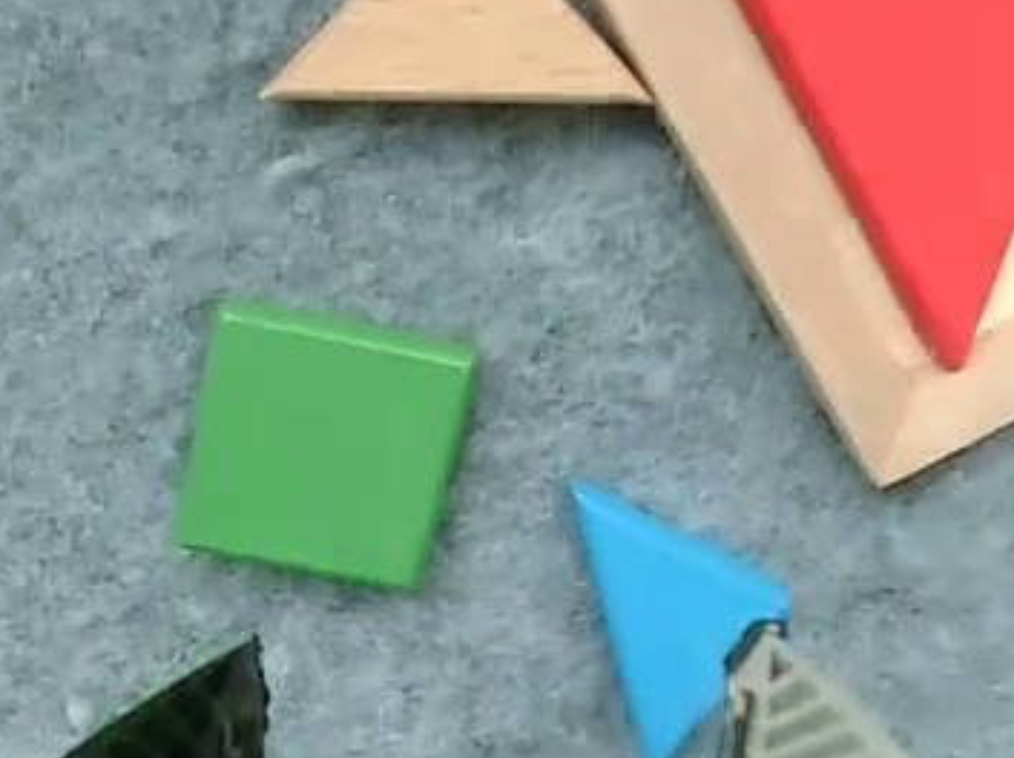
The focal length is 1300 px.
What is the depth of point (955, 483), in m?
0.183
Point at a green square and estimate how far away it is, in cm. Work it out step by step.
Location: (328, 420)
Endpoints: (196, 419), (452, 470)
Span in pixels = √((452 - 196)² + (470 - 419)²) = 261 px
Real span ≈ 3.5 cm
Distance = focal length × real span / span in pixels = 1300 × 3.5 / 261 = 17.4 cm
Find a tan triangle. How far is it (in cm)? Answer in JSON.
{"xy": [458, 18], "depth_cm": 15.5}
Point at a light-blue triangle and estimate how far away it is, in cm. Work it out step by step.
Location: (682, 601)
Endpoints: (606, 628), (775, 581)
Span in pixels = √((775 - 606)² + (628 - 581)²) = 175 px
Real span ≈ 2.4 cm
Distance = focal length × real span / span in pixels = 1300 × 2.4 / 175 = 17.8 cm
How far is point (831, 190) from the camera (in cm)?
16.2
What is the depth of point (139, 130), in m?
0.171
